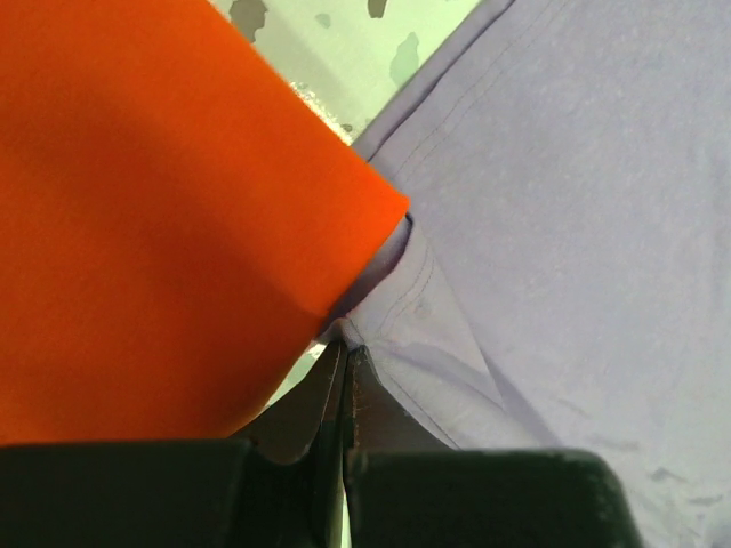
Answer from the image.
Seen from the camera, the spot at pixel (567, 158) lies at a depth of 226mm.
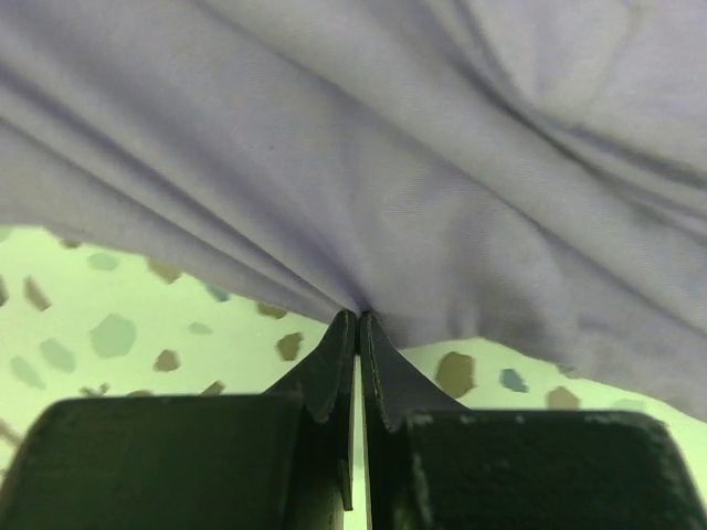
Seen from the camera, the spot at pixel (7, 170) lies at a depth of 141mm.
